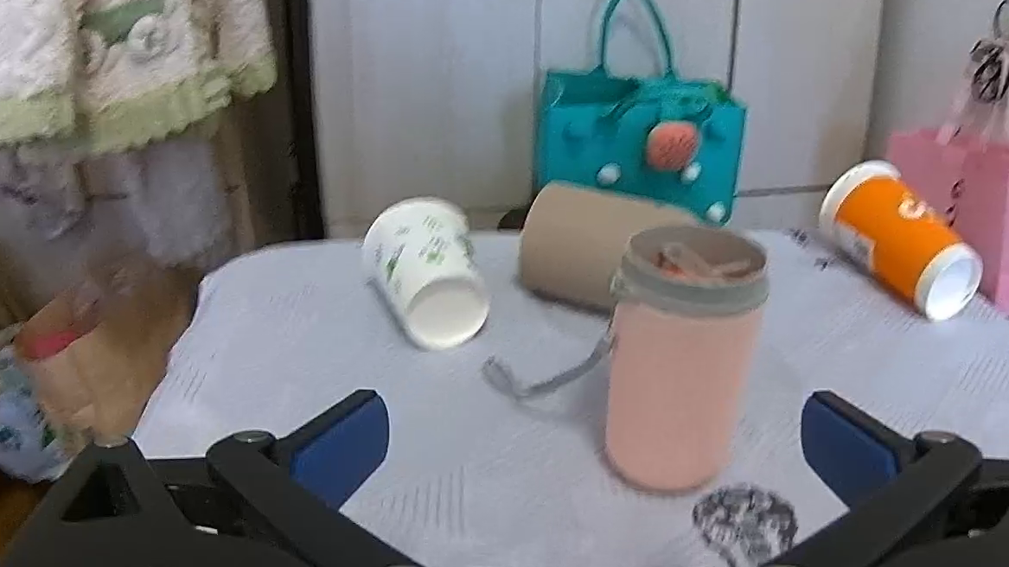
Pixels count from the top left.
Question: Suppose the teal bag at (x=664, y=139) gets flicked horizontally so it crosses the whole picture before leaving. Does it go right or left?
Answer: left

Question: If this picture were projected onto a screen, which side would the teal bag at (x=664, y=139) be on for the audience in front: right or left?
Answer: right

Question: If the wrist turned the camera away from the pink bag at (x=971, y=174), would it be turning left or right?
Answer: left

Question: Suppose a straight sweep across the picture passes the pink cup at (x=688, y=322) and then the orange cup at (x=875, y=217). Does it end on the left or right side?
Answer: right

Question: Is there more horizontal room between the pink cup at (x=688, y=322) and the right edge of the photo than between it and the left edge?
Answer: no

